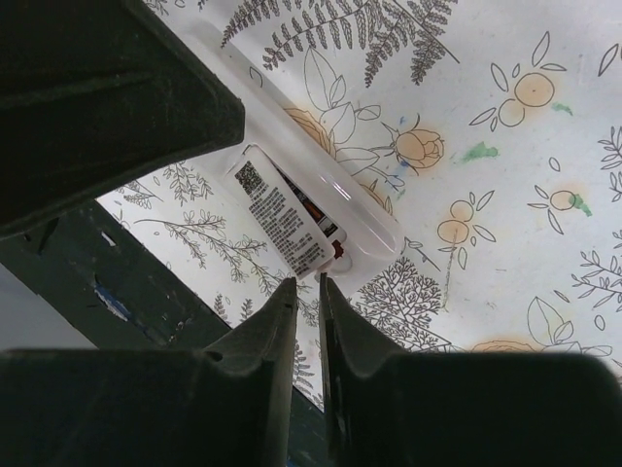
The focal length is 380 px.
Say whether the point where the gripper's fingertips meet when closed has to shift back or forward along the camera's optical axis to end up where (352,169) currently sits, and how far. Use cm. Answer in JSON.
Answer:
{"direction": "forward", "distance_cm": 2.0}

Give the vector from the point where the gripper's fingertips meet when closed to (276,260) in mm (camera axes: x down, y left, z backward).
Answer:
(-7, 17, -54)

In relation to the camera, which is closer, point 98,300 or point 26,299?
point 98,300

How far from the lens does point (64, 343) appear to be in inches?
12.59

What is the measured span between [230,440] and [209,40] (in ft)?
0.549

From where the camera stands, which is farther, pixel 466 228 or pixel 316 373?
pixel 316 373

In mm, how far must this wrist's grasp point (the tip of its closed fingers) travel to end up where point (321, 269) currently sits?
14

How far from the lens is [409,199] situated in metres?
0.166

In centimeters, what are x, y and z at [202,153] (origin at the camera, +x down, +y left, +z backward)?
(-2.4, 3.1, -10.9)

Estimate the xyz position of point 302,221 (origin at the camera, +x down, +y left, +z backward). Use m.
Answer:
(-0.007, 0.003, -0.155)

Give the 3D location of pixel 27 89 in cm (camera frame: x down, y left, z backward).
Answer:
(-2.7, 5.1, -6.8)

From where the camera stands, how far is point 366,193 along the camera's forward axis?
0.169 meters

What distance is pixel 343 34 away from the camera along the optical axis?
5.84 inches

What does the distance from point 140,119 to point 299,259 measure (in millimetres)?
86

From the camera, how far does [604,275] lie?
0.150 m

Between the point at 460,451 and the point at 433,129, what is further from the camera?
the point at 433,129

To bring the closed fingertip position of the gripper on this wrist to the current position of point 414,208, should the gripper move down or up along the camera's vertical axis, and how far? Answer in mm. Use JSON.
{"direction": "up", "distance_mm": 32}

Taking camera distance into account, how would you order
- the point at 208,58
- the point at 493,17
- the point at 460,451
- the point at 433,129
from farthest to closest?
the point at 208,58, the point at 433,129, the point at 493,17, the point at 460,451

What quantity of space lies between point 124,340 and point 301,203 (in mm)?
202

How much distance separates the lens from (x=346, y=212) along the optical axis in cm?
15.8

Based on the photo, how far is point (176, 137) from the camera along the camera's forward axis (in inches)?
3.96

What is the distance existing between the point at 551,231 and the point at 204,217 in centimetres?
16.5

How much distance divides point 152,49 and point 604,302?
18.4 cm

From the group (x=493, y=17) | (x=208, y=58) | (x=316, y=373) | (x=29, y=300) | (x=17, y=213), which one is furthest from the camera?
(x=29, y=300)

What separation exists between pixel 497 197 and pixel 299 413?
184 millimetres

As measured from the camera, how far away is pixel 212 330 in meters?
0.248

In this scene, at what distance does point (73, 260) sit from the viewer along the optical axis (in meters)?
0.268
